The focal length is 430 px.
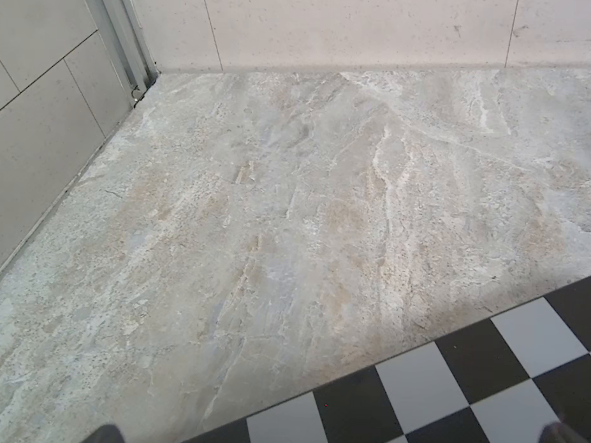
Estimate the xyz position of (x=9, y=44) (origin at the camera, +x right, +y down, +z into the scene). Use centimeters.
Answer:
(-22.7, -13.5, 36.1)

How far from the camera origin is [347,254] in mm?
262

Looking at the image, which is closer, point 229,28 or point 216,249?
point 216,249

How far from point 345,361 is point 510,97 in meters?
0.253

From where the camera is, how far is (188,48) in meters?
0.478

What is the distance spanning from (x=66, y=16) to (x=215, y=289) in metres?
0.304

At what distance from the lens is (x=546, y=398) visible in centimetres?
15.2

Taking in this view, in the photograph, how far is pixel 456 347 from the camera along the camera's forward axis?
173 millimetres

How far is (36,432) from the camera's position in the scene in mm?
226

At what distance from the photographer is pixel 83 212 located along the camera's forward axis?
1.081 ft

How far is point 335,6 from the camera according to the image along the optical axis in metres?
0.404

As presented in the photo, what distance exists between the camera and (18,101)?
1.223 ft

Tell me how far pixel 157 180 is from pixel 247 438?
0.717ft

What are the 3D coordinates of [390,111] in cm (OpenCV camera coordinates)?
(8.1, -8.8, 35.0)

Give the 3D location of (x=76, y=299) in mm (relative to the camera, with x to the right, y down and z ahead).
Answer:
(-130, 42, 278)

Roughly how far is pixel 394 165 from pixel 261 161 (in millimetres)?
103

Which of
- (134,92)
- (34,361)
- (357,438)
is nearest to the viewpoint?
(357,438)

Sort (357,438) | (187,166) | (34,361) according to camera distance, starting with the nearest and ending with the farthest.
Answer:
(357,438), (34,361), (187,166)

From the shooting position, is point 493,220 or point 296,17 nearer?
point 493,220

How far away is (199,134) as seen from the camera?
375 mm

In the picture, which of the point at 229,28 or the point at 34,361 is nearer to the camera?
the point at 34,361

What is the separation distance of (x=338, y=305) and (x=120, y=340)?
0.397 feet

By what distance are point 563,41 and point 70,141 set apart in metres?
0.475
